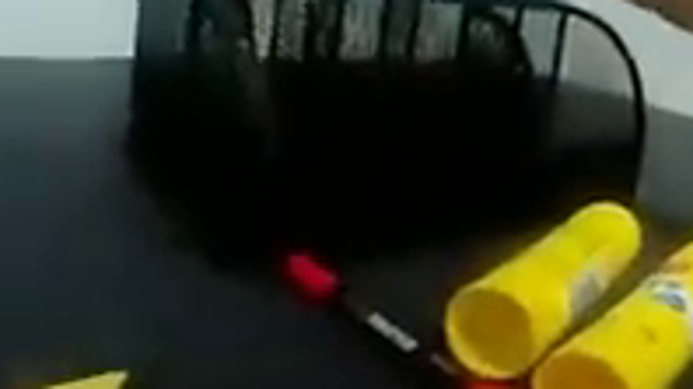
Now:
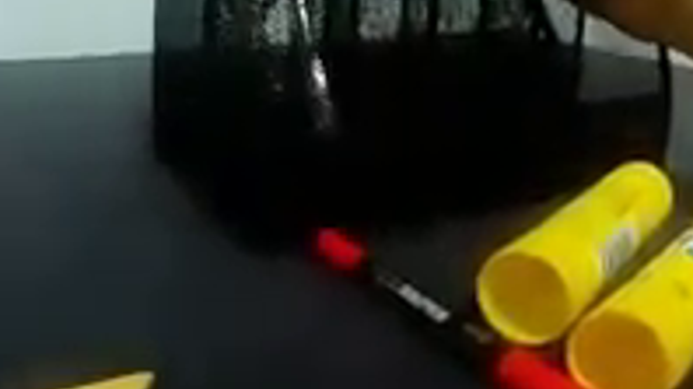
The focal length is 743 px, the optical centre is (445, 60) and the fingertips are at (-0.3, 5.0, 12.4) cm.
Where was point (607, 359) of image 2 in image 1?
out of view
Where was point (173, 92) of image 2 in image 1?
[151, 100]
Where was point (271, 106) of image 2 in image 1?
[246, 125]
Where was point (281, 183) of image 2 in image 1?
[254, 203]
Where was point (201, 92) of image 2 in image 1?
[178, 103]
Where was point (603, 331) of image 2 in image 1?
[568, 369]
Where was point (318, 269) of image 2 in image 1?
[288, 292]
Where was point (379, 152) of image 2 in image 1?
[352, 177]
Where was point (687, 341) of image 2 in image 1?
[651, 383]
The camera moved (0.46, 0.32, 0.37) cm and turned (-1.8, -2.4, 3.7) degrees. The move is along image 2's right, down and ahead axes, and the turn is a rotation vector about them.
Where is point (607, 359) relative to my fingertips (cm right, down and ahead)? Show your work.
In image 1: out of view, so can't triangulate
Estimated depth ≈ 16.7 cm
Right of the camera ≈ 3.9 cm
Down from the camera ≈ 7.2 cm
Offset = (right, down, depth) - fingertips = (3.9, 7.2, 16.7) - (-0.3, 5.0, 12.4) = (4.2, 2.2, 4.3) cm
Between the fingers? no
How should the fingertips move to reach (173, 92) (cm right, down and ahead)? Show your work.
In image 1: (151, 100)
Lens distortion: too large to triangulate
Estimated depth ≈ 32.3 cm
Right of the camera ≈ -12.4 cm
Down from the camera ≈ 1.5 cm
Offset = (right, down, depth) - fingertips = (-12.4, 1.5, 32.3) - (-0.3, 5.0, 12.4) = (-12.1, -3.5, 19.9) cm
Between the fingers? no
